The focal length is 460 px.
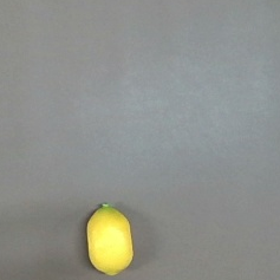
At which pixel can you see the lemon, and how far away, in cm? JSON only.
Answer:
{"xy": [110, 240], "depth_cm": 55.6}

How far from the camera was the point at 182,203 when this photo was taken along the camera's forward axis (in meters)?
0.63

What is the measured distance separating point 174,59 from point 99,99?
114 mm

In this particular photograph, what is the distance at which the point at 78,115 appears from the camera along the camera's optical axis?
0.62m

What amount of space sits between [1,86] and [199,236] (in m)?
0.34

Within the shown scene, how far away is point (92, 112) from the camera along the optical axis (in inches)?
24.58

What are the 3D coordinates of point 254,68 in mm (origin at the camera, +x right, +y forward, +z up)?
(153, 639, 94)

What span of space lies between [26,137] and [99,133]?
0.329 feet

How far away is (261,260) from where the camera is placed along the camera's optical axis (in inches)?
24.83

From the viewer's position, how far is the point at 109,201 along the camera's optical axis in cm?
62.2

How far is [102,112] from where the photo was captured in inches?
24.61

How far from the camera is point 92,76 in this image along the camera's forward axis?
626 mm

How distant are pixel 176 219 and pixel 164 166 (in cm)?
7.5

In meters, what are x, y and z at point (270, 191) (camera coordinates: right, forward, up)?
(0.178, 0.635, -0.072)

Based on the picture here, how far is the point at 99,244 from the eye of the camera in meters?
0.56
